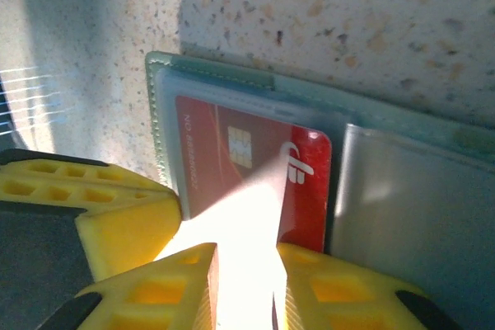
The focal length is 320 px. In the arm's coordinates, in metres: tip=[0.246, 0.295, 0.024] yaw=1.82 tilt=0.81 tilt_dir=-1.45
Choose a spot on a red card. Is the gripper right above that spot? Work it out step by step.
Red card: pixel (228, 143)
Where the gripper would land: (261, 248)
Offset right in the image ~ -0.012 m
Offset up in the image ~ 0.031 m
Image right, in the arm's axes = (cos(yaw), sin(yaw)) = (cos(1.82), sin(1.82)) = (-0.247, 0.969)
Image up, in the arm's axes = (-sin(yaw), cos(yaw)) = (-0.969, -0.247)
Move = offset right * image right + offset up * image up = -0.012 * (-0.247, 0.969) + 0.031 * (-0.969, -0.247) = (-0.027, -0.019) m
Goal = tip + move = (0.246, 0.295) + (-0.027, -0.019) = (0.219, 0.276) m
Length of the move = sqrt((-0.027)**2 + (-0.019)**2) = 0.033 m
Lined up (within 0.02 m)? 0.033 >= 0.02, so no
